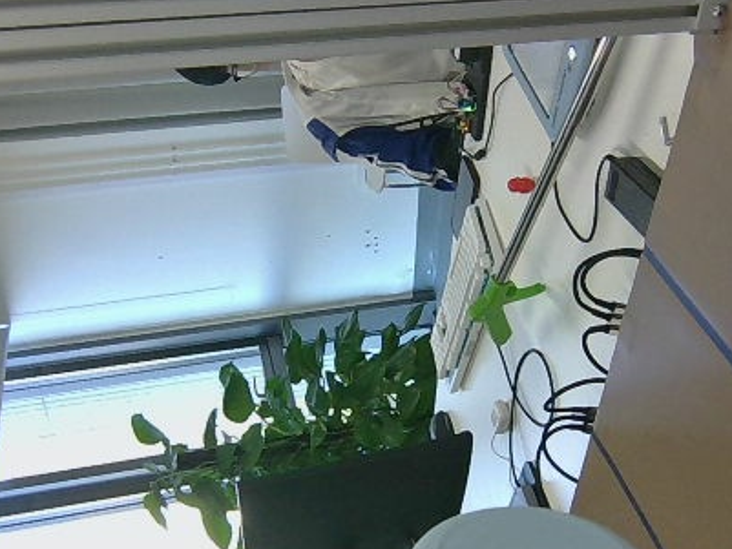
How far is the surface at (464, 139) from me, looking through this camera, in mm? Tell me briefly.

From where the picture was taken, the surface at (464, 139) is about 1384 mm away.

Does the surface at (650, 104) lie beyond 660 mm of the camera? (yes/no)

Yes

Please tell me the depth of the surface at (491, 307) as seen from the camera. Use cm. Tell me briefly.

The depth of the surface at (491, 307) is 112.3 cm.

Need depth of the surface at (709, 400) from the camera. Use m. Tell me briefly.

The distance between the lens and the surface at (709, 400) is 0.666 m.

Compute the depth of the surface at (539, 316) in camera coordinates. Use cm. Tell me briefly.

In camera coordinates, the surface at (539, 316) has a depth of 118.8 cm.

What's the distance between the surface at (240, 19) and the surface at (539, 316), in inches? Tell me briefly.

The 3D distance between the surface at (240, 19) and the surface at (539, 316) comes to 30.4 in.

